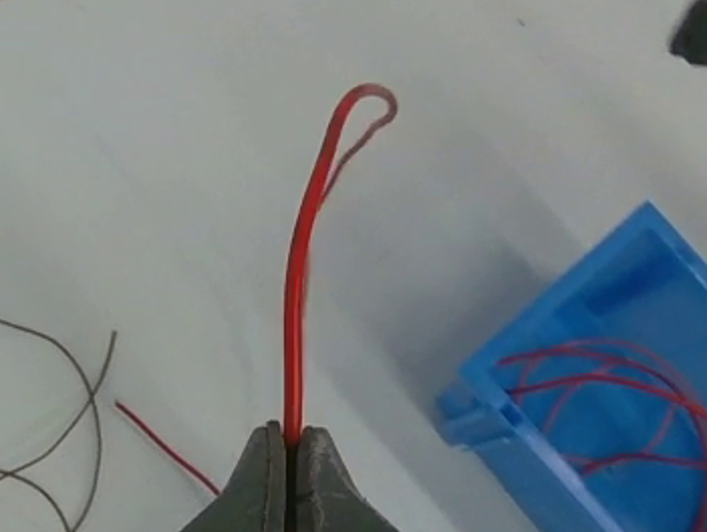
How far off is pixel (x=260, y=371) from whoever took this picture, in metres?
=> 0.503 m
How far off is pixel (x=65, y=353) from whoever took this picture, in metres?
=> 0.483 m
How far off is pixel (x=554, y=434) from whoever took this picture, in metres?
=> 0.524 m
